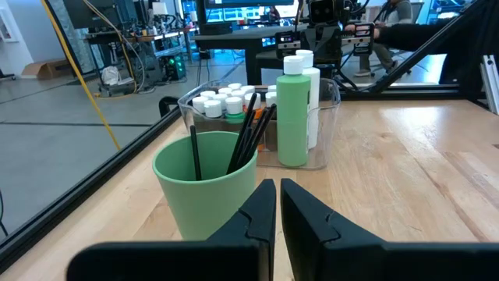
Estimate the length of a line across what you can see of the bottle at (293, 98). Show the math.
Physical span: about 16.4 cm
Endpoints: (293, 55), (293, 166)
Span in pixels = 166 - 55 = 111 px
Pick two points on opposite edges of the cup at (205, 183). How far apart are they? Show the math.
Physical span: about 7.5 cm
Endpoints: (168, 199), (256, 162)
Span in pixels = sqrt((256 - 168)^2 + (199 - 162)^2) = 95 px
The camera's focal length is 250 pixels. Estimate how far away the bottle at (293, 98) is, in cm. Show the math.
Distance from the camera = focal length * physical span / span in pixels = 250 * 16.4 / 111 = 36.9 cm
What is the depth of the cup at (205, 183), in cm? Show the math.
Distance from the camera = focal length * physical span / span in pixels = 250 * 7.5 / 95 = 19.7 cm
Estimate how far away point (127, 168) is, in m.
0.434
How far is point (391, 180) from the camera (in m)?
0.359
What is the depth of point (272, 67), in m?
1.076
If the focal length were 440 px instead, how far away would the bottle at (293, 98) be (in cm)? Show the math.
Distance from the camera = focal length * physical span / span in pixels = 440 * 16.4 / 111 = 65.0 cm
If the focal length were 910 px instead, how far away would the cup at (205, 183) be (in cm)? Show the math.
Distance from the camera = focal length * physical span / span in pixels = 910 * 7.5 / 95 = 71.8 cm
